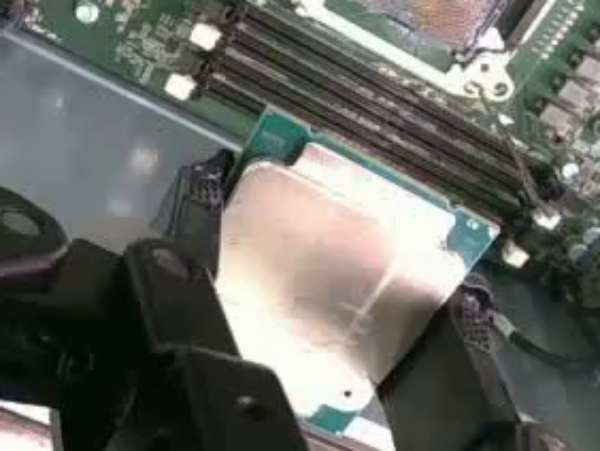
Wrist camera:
[request] Give me the range from the camera to the cpu @ <328, 264>.
[reply] 15.4 centimeters
[request] Which is farther out, the spot at <158, 269> or the spot at <1, 171>?
[reply] The spot at <1, 171>
[request] The spot at <309, 264> is how far from the camera?
[reply] 15.4 centimeters
[request] Between the spot at <554, 447> and the spot at <201, 64>, how much farther out is the latter?
[reply] 18.2 centimeters
[request] Give the depth of the spot at <39, 52> relative to the camera.
[reply] 30.7 centimeters
[request] Please tell me the depth of the spot at <288, 266> as seen from the camera.
[reply] 15.4 centimeters
[request] What distance separates the spot at <39, 52> from the cpu @ <328, 264>?
[reply] 19.5 centimeters
